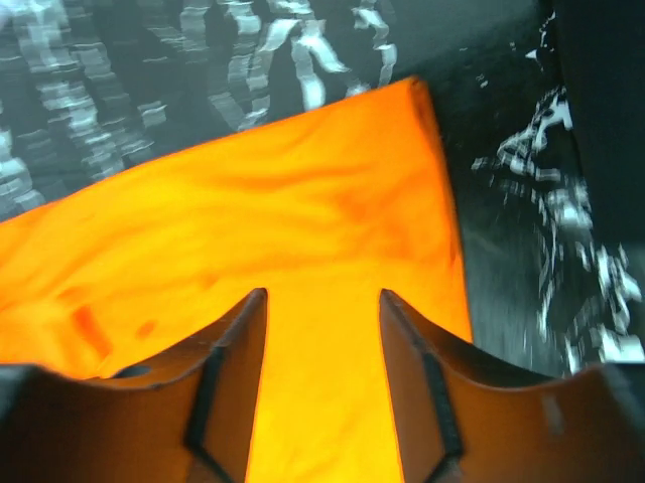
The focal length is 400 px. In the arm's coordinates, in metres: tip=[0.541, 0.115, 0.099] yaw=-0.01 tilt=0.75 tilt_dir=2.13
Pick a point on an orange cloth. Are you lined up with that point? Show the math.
Orange cloth: at (320, 206)
Going straight down, the gripper lands at: (393, 244)
Error right in the image ≈ -0.046 m
Error up in the image ≈ 0.019 m
Image right, in the arm's axes = (cos(yaw), sin(yaw)) = (cos(-0.01), sin(-0.01)) = (1.000, -0.010)
Image up, in the arm's axes = (-sin(yaw), cos(yaw)) = (0.010, 1.000)
Move = error right × image right + error up × image up = -0.046 × (1.000, -0.010) + 0.019 × (0.010, 1.000) = (-0.046, 0.019) m
Goal = tip + move = (0.541, 0.115) + (-0.046, 0.019) = (0.495, 0.134) m
Distance to move = √((-0.046)² + 0.019²) = 0.050 m
Lined up (within 0.02 m)? 0.050 ≥ 0.02, so no
